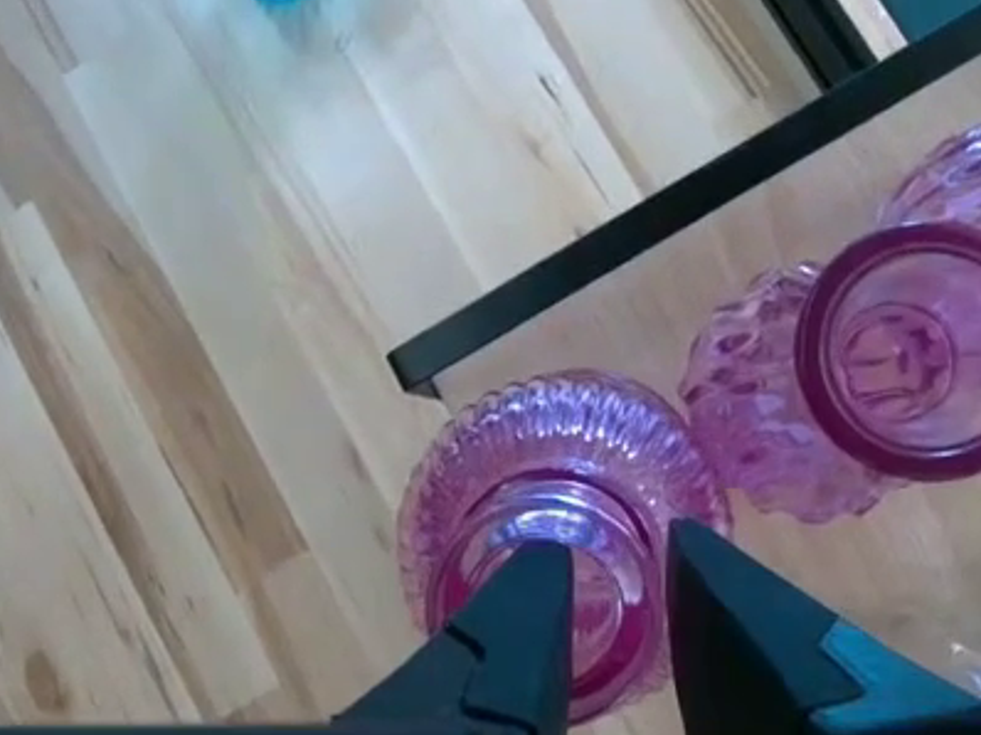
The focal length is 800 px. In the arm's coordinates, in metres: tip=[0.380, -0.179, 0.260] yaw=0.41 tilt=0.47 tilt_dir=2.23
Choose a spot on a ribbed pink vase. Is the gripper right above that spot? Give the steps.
Ribbed pink vase: pixel (563, 464)
Spot straight below the gripper: (621, 555)
Offset right in the picture ~ -0.008 m
Offset up in the picture ~ 0.012 m
Picture right, in the arm's axes = (cos(yaw), sin(yaw)) = (cos(0.41), sin(0.41)) = (0.917, 0.399)
Picture up, in the arm's axes = (-sin(yaw), cos(yaw)) = (-0.399, 0.917)
Move = offset right * picture right + offset up * picture up = -0.008 * (0.917, 0.399) + 0.012 * (-0.399, 0.917) = (-0.012, 0.008) m
Goal = tip + move = (0.380, -0.179) + (-0.012, 0.008) = (0.368, -0.171) m
Length of the move = sqrt((-0.012)**2 + 0.008**2) = 0.014 m
Lined up (within 0.02 m)? 0.014 < 0.02, so yes
